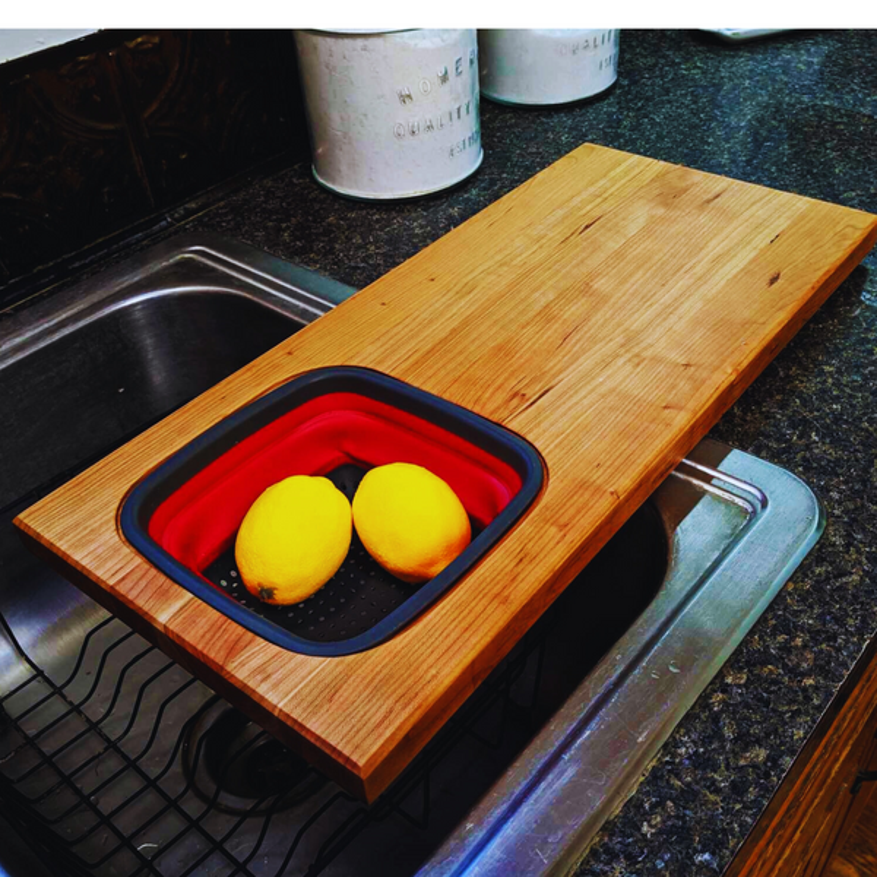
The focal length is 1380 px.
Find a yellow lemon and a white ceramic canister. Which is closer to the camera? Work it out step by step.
Yellow lemon: at (293, 540), depth: about 86.2 cm
White ceramic canister: at (390, 108), depth: about 113.2 cm
Compare the depths: 86.2 < 113.2
Closer: yellow lemon
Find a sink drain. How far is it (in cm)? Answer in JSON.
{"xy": [243, 765], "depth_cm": 103.3}
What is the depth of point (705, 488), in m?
0.938
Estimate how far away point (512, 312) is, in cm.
98.8
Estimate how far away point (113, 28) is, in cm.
111.4
